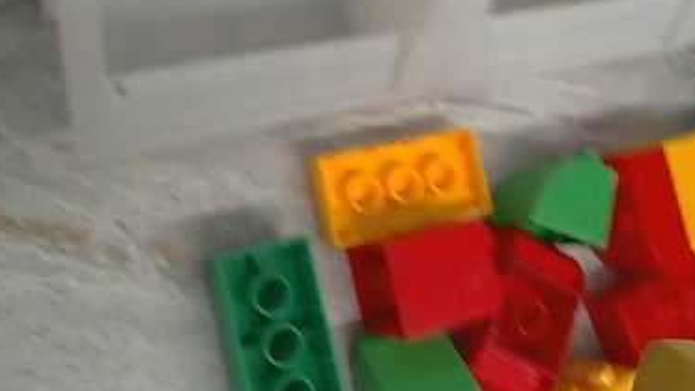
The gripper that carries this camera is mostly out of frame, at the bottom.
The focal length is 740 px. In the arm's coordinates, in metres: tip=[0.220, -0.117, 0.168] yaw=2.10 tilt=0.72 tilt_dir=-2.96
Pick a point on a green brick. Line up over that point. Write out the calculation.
Green brick: at (284, 373)
Where the gripper would land: (127, 322)
Gap right in the image: about 0.048 m
Gap up in the image: about -0.015 m
Image right, in the arm's axes = (cos(yaw), sin(yaw)) = (cos(2.10), sin(2.10)) = (-0.505, 0.863)
Image up, in the arm's axes = (-sin(yaw), cos(yaw)) = (-0.863, -0.505)
Move = gap right * image right + gap up * image up = 0.048 * (-0.505, 0.863) + (-0.015) * (-0.863, -0.505) = (-0.011, 0.049) m
Target = tip + move = (0.220, -0.117) + (-0.011, 0.049) = (0.209, -0.068) m
Distance to move = sqrt((-0.011)^2 + 0.049^2) = 0.050 m
Lined up before moving (within 0.02 m)? 0.050 >= 0.02, so no
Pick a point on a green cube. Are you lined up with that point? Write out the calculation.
Green cube: at (563, 199)
Where the gripper would land: (127, 322)
Gap right in the image: about 0.147 m
Gap up in the image: about 0.041 m
Image right, in the arm's axes = (cos(yaw), sin(yaw)) = (cos(2.10), sin(2.10)) = (-0.505, 0.863)
Image up, in the arm's axes = (-sin(yaw), cos(yaw)) = (-0.863, -0.505)
Move = gap right * image right + gap up * image up = 0.147 * (-0.505, 0.863) + 0.041 * (-0.863, -0.505) = (-0.110, 0.106) m
Target = tip + move = (0.220, -0.117) + (-0.110, 0.106) = (0.110, -0.011) m
Distance to move = sqrt((-0.110)^2 + 0.106^2) = 0.153 m
Lined up (within 0.02 m)? 0.153 >= 0.02, so no
